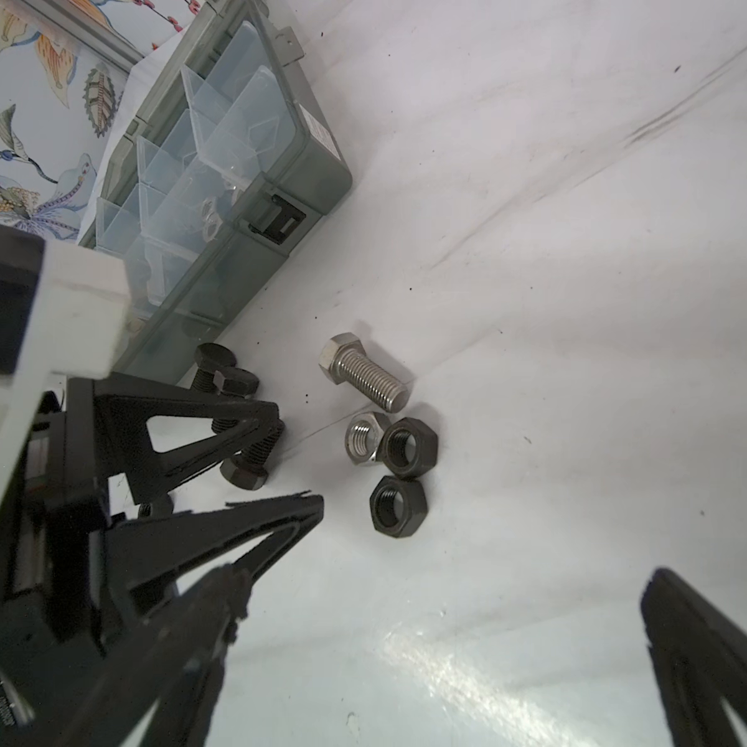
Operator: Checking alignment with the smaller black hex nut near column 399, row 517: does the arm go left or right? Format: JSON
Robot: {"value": "left"}
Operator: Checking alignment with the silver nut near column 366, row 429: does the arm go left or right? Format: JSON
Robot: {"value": "left"}
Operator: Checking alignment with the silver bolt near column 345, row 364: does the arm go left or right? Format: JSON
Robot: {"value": "left"}
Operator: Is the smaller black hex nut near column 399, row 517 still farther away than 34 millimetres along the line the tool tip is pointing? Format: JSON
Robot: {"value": true}
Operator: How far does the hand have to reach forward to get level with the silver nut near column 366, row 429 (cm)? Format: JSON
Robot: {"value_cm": 11.6}
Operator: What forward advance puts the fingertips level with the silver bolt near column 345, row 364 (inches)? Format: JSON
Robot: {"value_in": 5.2}
